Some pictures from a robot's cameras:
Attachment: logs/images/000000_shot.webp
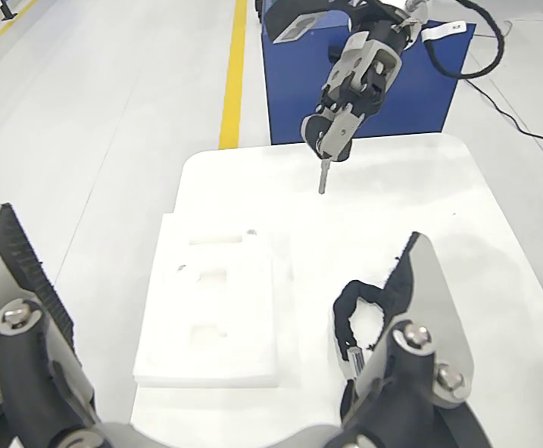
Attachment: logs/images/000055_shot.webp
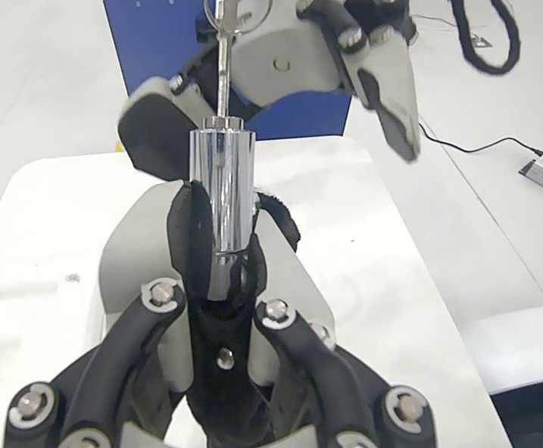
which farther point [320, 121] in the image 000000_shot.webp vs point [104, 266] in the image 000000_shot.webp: Point [104, 266] in the image 000000_shot.webp
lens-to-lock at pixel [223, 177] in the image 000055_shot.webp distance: 11.0 cm
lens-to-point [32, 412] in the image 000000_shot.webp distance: 6.4 cm
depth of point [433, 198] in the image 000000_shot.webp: 70.3 cm
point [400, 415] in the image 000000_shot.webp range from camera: 7.5 cm
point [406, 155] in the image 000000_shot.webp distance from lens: 77.9 cm
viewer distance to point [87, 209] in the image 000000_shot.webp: 156.8 cm
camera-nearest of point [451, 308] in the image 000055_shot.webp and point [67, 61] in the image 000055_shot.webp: Point [451, 308] in the image 000055_shot.webp
